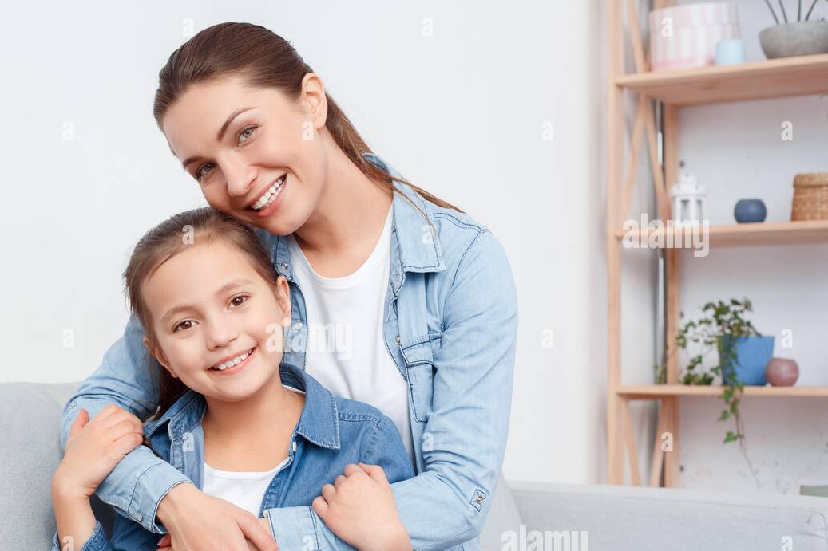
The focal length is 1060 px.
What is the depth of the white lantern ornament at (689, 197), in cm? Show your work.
Endpoints: (683, 170), (683, 223)
Actual size ≈ 16.3 cm
Size in the image = 223 - 170 = 53 px
Depth = focal length · actual size / size in the image = 1060 · 16.3 / 53 = 326.0 cm
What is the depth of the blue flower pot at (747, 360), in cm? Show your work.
Endpoints: (719, 355), (773, 355)
Actual size ≈ 15.8 cm
Size in the image = 773 - 719 = 54 px
Depth = focal length · actual size / size in the image = 1060 · 15.8 / 54 = 310.1 cm
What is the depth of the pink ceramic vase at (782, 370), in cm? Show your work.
Endpoints: (765, 372), (799, 372)
Actual size ≈ 9.8 cm
Size in the image = 799 - 765 = 34 px
Depth = focal length · actual size / size in the image = 1060 · 9.8 / 34 = 305.5 cm
